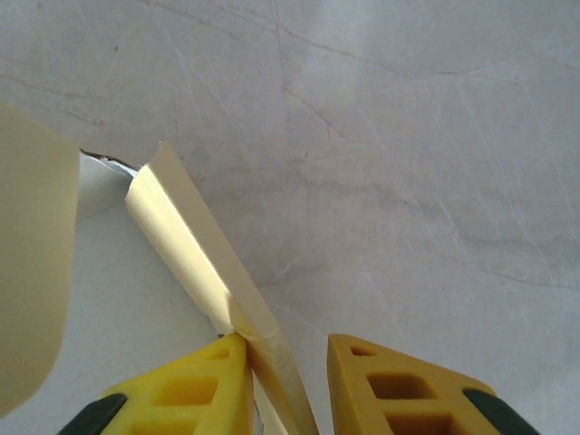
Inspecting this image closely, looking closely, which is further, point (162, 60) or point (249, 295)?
point (162, 60)

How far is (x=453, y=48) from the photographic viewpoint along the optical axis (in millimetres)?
113

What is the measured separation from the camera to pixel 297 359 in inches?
4.78

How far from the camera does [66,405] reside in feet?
0.368

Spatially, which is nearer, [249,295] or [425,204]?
[249,295]

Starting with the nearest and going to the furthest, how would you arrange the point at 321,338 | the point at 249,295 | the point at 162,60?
the point at 249,295, the point at 162,60, the point at 321,338

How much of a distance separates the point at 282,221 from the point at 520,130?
0.288 feet

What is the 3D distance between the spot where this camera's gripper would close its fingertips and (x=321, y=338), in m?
0.031

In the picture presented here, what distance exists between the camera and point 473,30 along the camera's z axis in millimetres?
113

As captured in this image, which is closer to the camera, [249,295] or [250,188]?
[249,295]

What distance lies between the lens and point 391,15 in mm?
109

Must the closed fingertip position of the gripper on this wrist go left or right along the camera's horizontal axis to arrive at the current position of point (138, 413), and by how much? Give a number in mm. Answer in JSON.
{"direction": "left", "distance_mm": 26}

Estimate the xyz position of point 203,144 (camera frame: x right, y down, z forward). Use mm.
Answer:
(-25, -22, 107)

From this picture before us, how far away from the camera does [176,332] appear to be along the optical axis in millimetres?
114

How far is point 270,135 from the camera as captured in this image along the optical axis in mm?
109

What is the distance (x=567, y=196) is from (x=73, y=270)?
0.555ft

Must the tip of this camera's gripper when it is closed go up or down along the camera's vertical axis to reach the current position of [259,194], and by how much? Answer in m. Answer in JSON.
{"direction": "up", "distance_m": 0.043}

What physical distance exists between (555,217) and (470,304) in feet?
0.146

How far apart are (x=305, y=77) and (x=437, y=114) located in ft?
0.148

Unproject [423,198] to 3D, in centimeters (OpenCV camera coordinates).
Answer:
(4.6, -0.7, 12.0)

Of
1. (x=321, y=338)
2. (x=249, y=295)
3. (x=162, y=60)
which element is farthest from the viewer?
(x=321, y=338)

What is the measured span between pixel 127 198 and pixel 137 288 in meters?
0.028

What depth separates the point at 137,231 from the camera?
10.8cm

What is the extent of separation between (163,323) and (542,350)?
5.56 inches

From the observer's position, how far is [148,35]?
3.93 inches

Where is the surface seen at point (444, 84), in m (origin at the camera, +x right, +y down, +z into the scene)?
(0.051, -0.043, 0.115)

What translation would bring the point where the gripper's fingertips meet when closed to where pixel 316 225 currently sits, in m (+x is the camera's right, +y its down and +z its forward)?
(0.008, -0.033, 0.023)
